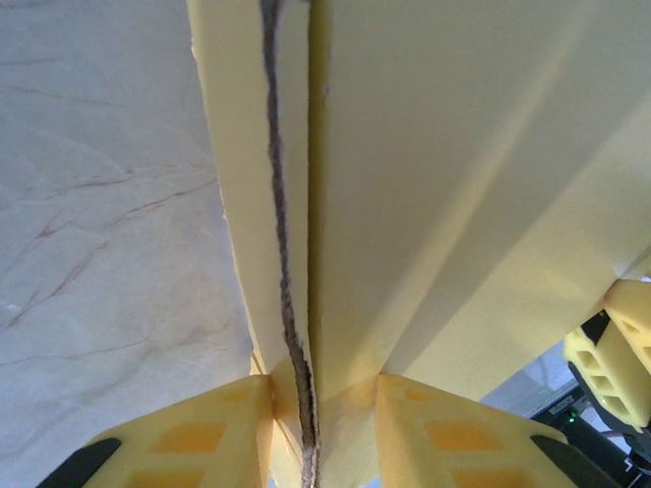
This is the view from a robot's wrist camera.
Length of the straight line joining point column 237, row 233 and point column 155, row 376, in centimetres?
approximately 4.7 centimetres
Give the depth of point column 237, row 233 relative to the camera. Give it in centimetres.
approximately 7.2 centimetres
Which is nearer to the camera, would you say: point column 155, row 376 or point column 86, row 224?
point column 86, row 224
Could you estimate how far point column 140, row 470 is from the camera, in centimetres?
approximately 5.7 centimetres
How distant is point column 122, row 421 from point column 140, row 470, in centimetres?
approximately 4.5 centimetres
